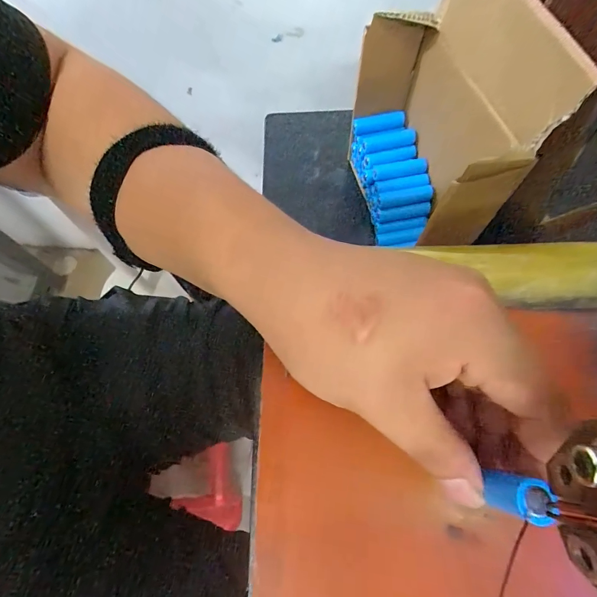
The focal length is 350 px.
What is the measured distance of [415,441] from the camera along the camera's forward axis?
13.3cm

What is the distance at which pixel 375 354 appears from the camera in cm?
12.6

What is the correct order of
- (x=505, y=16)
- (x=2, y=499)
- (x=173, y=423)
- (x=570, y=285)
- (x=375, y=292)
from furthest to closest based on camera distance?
(x=173, y=423), (x=2, y=499), (x=505, y=16), (x=570, y=285), (x=375, y=292)

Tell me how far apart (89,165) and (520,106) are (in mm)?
352

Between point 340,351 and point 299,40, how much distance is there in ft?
2.005

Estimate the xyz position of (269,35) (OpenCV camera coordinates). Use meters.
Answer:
(-0.045, -0.413, 0.553)

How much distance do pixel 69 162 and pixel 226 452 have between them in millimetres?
717

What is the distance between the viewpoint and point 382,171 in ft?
1.074

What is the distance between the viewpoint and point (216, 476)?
0.781 meters

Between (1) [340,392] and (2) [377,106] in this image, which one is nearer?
(1) [340,392]

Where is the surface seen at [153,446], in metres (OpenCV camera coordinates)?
(-0.173, 0.177, 0.421)

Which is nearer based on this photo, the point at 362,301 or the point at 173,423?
the point at 362,301

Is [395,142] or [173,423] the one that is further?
[173,423]

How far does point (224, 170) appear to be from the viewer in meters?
0.194

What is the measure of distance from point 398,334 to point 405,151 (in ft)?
0.911

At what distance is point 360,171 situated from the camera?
1.212ft

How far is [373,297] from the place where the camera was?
0.389ft

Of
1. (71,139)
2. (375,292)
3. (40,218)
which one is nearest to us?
(375,292)

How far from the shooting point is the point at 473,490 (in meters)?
0.135

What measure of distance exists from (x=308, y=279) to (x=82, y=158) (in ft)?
0.750

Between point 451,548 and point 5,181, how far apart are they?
0.338m

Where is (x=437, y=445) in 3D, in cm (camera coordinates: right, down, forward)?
(5.2, 5.5, 13.1)

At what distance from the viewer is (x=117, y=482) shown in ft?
1.308
